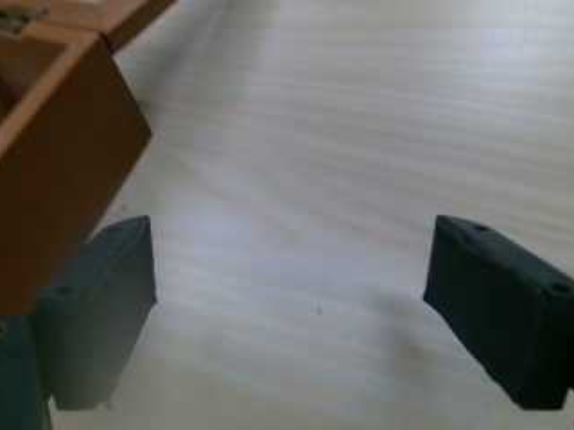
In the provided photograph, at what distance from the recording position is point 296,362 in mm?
124

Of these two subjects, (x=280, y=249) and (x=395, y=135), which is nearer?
(x=280, y=249)

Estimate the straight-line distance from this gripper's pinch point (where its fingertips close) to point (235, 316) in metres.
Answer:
0.038

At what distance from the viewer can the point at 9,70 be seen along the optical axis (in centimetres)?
14.4

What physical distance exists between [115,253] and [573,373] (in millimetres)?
85

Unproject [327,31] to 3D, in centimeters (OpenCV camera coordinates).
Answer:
(2.0, -9.1, 19.4)

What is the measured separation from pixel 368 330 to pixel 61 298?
9.5 centimetres

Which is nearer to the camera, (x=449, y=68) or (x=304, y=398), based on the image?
(x=304, y=398)

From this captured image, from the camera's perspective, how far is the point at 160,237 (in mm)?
146

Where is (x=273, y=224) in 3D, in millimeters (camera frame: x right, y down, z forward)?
(-5, 4, 146)

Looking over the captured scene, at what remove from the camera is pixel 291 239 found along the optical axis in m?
0.143

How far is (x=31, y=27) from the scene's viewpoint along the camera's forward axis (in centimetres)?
12.7

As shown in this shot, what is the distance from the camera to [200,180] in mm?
157

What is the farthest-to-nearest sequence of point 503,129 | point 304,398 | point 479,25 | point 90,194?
point 479,25 > point 503,129 > point 90,194 > point 304,398

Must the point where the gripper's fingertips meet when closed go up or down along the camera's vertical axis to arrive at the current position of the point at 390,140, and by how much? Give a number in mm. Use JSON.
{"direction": "up", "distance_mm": 37}

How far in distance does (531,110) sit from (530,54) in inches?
1.29

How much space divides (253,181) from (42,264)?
8.2 centimetres

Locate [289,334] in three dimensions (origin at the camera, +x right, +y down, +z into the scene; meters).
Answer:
(0.001, 0.039, 0.128)

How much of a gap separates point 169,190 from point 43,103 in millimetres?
57

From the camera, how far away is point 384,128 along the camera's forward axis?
16.5 centimetres

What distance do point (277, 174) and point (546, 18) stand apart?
14.8 cm

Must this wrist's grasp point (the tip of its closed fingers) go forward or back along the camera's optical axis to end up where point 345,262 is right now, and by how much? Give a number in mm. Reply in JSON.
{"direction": "forward", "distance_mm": 26}

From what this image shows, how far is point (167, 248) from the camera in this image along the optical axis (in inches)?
5.67

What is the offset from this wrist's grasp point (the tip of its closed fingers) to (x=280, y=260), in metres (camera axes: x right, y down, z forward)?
(-0.003, 0.010, 0.027)

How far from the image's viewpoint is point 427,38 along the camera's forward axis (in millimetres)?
188

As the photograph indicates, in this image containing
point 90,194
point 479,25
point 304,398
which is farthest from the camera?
point 479,25

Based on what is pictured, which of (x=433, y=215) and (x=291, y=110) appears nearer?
(x=433, y=215)
